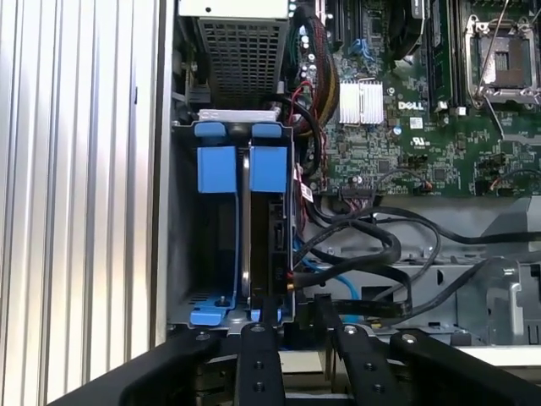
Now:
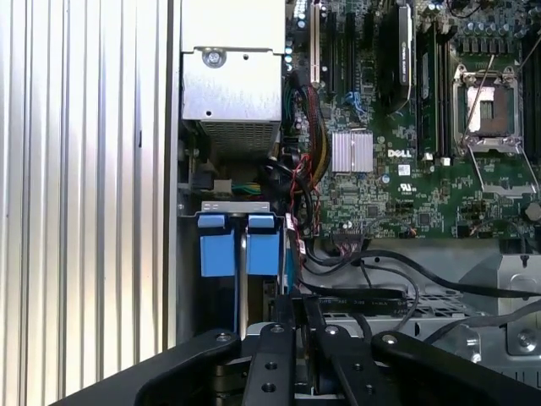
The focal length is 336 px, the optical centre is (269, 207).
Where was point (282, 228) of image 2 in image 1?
[290, 142]
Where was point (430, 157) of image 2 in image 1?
[445, 106]
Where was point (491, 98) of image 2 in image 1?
[506, 49]
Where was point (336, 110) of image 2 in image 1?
[342, 60]
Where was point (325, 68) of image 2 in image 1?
[330, 16]
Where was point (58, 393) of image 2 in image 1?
[41, 366]
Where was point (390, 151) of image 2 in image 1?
[400, 104]
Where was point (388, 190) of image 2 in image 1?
[400, 144]
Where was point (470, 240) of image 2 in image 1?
[489, 199]
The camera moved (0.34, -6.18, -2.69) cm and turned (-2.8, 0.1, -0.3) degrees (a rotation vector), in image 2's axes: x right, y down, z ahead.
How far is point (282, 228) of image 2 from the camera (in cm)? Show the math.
Match in image 1: (290, 142)
Lens distortion: small
Corrected for the turn = (290, 142) rotated by (2.8, -0.1, 0.3) degrees = (290, 125)
Parallax in y = 125 - 228 = -103 px
Pixels from centre = 125 - 207 = -82 px
Depth = (focal length * move down - pixels from centre * move ahead) / parallax = (336 * (-6.18) - (-82) * (-2.69)) / (-103) = (-2076.48 - 220.58) / (-103) = -2297.06 / (-103) = 22.3 cm
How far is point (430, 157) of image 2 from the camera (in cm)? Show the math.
Match in image 1: (445, 106)
Lens distortion: small
Corrected for the turn = (445, 106) rotated by (2.8, -0.1, 0.3) degrees = (448, 89)
Parallax in y = 89 - 157 = -68 px
Pixels from centre = 89 - 207 = -118 px
Depth = (focal length * move down - pixels from centre * move ahead) / parallax = (336 * (-6.18) - (-118) * (-2.69)) / (-68) = (-2076.48 - 317.42) / (-68) = -2393.9 / (-68) = 35.2 cm
